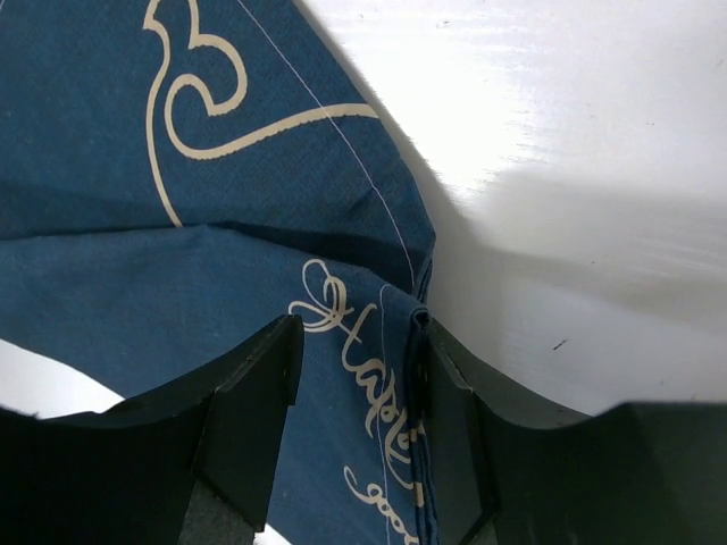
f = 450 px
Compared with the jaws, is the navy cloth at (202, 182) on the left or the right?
left
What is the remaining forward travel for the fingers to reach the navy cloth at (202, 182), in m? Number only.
0.075
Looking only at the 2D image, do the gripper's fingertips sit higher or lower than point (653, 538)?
higher
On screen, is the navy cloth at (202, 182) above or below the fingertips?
above
